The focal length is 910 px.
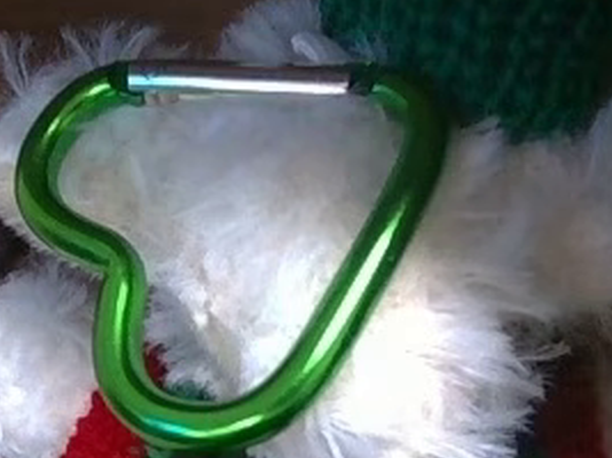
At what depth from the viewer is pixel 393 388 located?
76mm

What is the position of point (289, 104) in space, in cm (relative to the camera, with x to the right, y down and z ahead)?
(-0.2, -1.1, 8.5)

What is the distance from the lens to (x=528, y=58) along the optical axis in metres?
0.090

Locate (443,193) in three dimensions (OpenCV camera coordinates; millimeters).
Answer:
(12, -3, 80)

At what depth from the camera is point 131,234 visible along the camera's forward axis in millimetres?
86

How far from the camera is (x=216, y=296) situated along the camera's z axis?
3.20 inches

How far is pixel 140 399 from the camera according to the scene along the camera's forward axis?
0.078 meters

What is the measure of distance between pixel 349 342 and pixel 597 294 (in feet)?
0.081

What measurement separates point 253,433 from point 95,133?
34mm

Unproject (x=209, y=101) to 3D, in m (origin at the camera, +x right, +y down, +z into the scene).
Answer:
(-0.009, -0.012, 0.088)

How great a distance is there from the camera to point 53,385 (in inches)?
3.57

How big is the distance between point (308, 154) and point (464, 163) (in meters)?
0.014

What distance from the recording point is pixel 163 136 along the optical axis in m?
0.087

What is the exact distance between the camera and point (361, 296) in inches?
2.95

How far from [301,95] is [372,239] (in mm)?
16

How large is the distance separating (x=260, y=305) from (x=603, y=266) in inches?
1.23

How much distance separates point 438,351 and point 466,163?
1.7 centimetres

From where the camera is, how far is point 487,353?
0.257 ft
